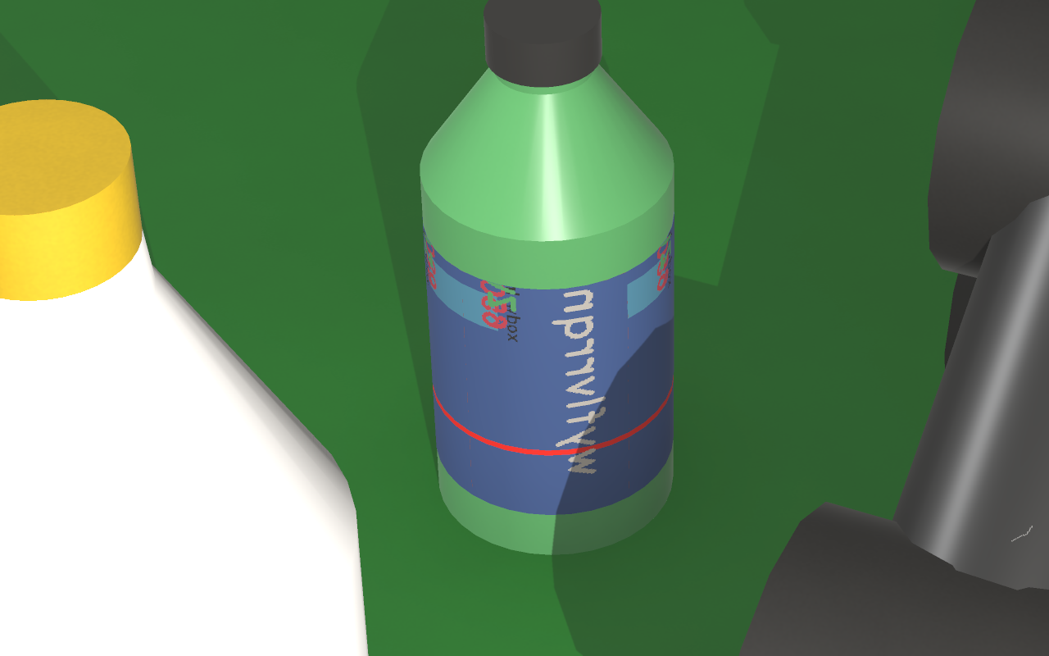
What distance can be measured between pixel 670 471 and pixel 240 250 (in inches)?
6.97

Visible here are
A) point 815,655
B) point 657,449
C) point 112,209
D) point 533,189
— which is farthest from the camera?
point 657,449

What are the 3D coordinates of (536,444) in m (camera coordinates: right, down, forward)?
(0.003, 0.032, 0.808)

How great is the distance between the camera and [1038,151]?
1.781 feet

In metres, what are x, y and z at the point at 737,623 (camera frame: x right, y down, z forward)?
(0.058, 0.080, 0.809)

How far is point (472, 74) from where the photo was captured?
102.2 cm

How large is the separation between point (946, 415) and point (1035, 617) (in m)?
0.046

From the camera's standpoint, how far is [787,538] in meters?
0.835

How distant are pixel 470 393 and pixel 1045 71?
293 millimetres

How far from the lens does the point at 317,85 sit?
101.9 cm

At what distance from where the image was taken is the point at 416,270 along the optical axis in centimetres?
93.6

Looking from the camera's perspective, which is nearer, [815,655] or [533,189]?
[815,655]

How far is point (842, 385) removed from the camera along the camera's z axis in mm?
886

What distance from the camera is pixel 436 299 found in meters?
0.801

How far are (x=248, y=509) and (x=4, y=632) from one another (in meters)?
0.042

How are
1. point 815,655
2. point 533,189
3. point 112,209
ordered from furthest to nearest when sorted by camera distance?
point 533,189, point 815,655, point 112,209

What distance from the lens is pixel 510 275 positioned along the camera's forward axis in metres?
0.774

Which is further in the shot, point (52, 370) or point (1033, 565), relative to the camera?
point (1033, 565)

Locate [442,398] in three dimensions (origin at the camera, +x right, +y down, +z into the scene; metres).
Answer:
(-0.023, 0.019, 0.823)

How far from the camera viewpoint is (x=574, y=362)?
2.593 ft

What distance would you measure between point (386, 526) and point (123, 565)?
1.264 ft

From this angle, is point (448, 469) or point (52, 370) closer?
point (52, 370)

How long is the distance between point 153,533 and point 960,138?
0.175 metres
